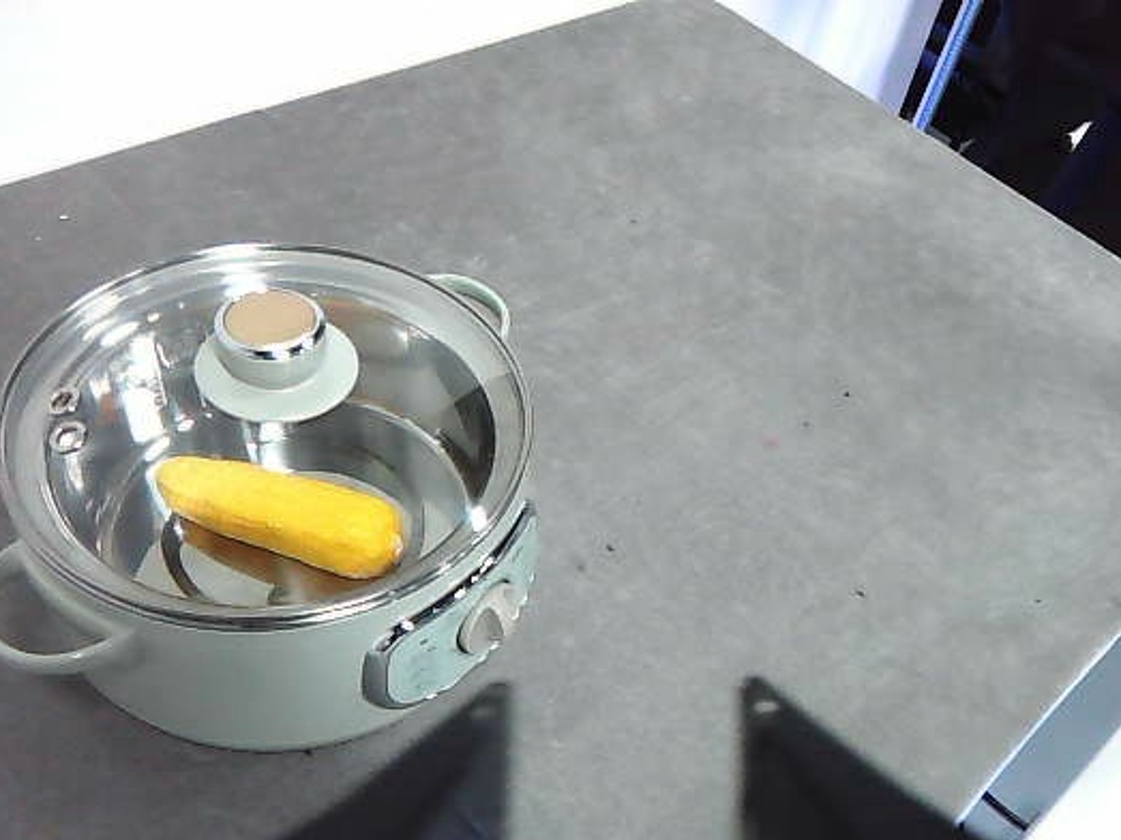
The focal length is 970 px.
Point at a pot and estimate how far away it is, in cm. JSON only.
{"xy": [247, 643], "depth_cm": 40.3}
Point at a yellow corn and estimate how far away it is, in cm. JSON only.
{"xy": [277, 519], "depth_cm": 49.3}
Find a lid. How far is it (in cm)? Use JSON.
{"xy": [264, 354], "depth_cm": 41.2}
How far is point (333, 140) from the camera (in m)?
0.833
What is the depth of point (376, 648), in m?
0.432
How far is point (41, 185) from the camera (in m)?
0.735
